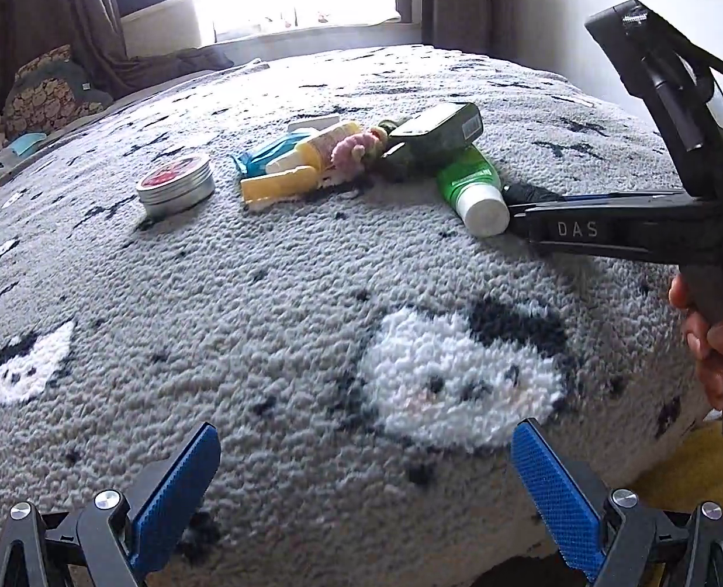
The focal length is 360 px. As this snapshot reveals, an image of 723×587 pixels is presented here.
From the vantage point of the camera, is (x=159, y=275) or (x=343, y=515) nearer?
(x=343, y=515)

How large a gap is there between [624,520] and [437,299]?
0.397 ft

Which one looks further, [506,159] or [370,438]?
[506,159]

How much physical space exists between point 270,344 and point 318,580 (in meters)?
0.10

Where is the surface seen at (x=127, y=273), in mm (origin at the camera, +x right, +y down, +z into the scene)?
(-153, -16, 200)

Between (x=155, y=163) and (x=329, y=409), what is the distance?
0.40 m

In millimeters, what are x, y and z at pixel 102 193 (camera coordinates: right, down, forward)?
(-308, -126, 336)

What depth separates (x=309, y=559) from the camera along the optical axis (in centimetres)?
10.5

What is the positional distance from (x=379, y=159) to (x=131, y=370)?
0.22 meters

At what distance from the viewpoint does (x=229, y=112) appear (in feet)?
1.59

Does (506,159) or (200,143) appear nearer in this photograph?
(506,159)

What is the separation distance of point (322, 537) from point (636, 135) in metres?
0.62

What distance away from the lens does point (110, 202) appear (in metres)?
0.31

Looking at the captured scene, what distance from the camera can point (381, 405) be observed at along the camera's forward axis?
12.9 cm

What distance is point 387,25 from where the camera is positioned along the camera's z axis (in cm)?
140.2

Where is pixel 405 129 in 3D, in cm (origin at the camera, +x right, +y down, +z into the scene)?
(3.4, -13.0, 26.2)

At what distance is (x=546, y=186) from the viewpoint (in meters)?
0.24

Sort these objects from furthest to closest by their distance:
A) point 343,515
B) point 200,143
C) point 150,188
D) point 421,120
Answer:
1. point 200,143
2. point 421,120
3. point 150,188
4. point 343,515

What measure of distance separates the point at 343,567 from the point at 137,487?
0.08m

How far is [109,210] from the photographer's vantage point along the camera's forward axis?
294 mm

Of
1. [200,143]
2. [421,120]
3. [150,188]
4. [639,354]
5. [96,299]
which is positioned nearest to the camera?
[639,354]

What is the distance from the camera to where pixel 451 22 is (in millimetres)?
1329

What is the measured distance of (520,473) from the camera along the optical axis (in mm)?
99
